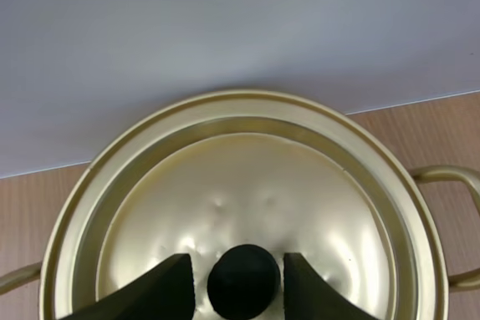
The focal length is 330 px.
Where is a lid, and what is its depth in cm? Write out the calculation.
Pixel: (226, 170)
Edge pixels: (74, 190), (445, 282)
Span in pixels = sqrt((445 - 74)**2 + (282 - 190)**2) = 382 px
Actual span ~ 16.6 cm
Distance = focal length * actual span / span in pixels = 330 * 16.6 / 382 = 14.3 cm
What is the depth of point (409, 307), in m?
0.14
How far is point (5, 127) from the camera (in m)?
0.15
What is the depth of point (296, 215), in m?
0.14
